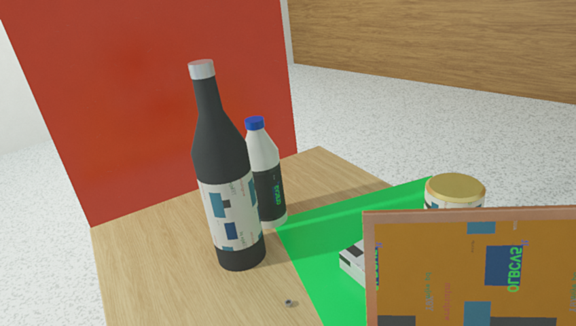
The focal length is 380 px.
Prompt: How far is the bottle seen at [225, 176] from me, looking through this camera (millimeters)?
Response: That's 497 mm.

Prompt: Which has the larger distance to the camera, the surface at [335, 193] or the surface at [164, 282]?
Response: The surface at [335, 193], by depth.

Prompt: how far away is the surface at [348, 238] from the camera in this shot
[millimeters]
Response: Its depth is about 609 mm.

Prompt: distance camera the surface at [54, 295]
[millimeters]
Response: Estimated at 1539 mm.

